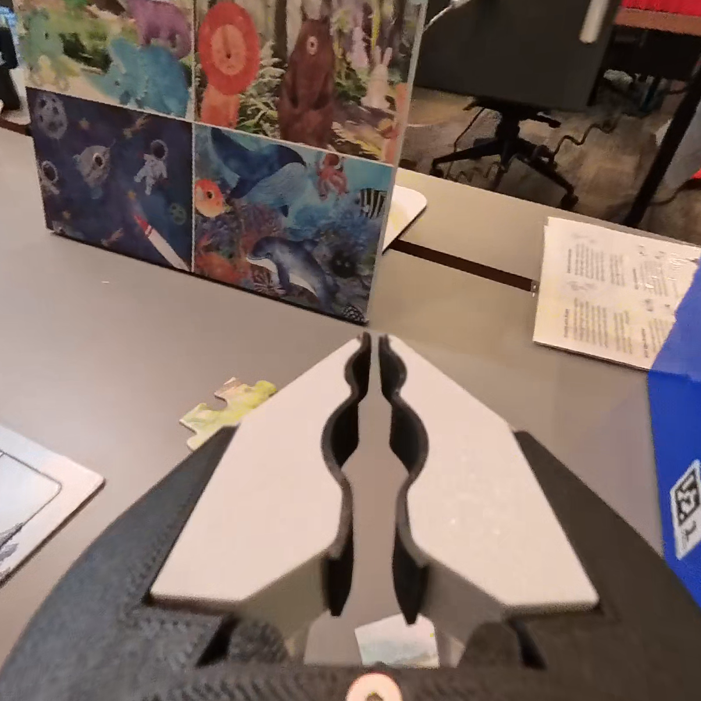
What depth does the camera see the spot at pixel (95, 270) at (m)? 0.402 metres
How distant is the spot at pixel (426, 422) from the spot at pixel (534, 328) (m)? 0.301 metres
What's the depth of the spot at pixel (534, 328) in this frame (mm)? 364 millimetres
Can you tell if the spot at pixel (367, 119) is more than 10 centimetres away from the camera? Yep
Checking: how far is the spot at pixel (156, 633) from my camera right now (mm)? 60 millimetres
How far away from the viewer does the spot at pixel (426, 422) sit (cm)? 9.6 centimetres
